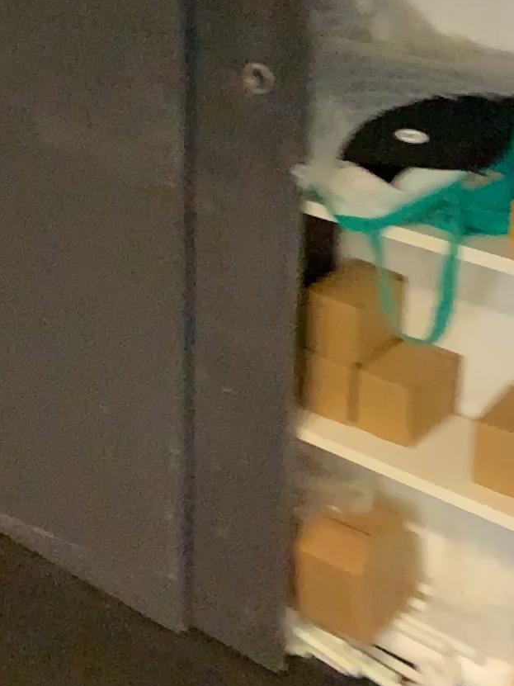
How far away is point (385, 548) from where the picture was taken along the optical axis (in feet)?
7.49

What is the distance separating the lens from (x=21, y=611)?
8.18 feet

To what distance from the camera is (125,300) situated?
222cm

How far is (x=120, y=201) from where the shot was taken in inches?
84.4

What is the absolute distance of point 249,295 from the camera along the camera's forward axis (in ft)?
6.85

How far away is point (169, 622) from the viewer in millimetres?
2451

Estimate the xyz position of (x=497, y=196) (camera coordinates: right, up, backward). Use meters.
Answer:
(0.34, 0.21, -1.85)

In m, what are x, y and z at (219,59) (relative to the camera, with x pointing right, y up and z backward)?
(-0.06, 0.42, -1.94)

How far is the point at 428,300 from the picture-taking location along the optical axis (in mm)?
2044

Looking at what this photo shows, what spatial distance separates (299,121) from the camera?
196 centimetres

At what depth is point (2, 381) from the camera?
8.27ft

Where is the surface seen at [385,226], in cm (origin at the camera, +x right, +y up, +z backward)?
(19, 17, -195)
